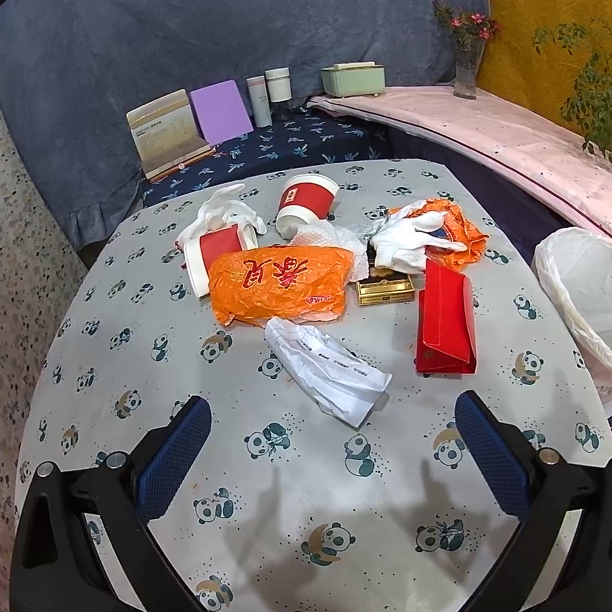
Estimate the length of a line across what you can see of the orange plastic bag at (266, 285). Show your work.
Real size ≈ 14.0 cm
Opposite edges: (209, 289), (348, 280)
Size in the image = √((348 - 209)² + (289 - 280)²) = 139 px
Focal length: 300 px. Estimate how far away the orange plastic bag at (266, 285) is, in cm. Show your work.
Depth = focal length · real size / size in the image = 300 · 14.0 / 139 = 30.2 cm
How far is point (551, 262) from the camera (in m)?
0.28
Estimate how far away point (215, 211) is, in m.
0.36
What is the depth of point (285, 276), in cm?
28.0
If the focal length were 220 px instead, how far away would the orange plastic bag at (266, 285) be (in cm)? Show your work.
Depth = focal length · real size / size in the image = 220 · 14.0 / 139 = 22.2 cm
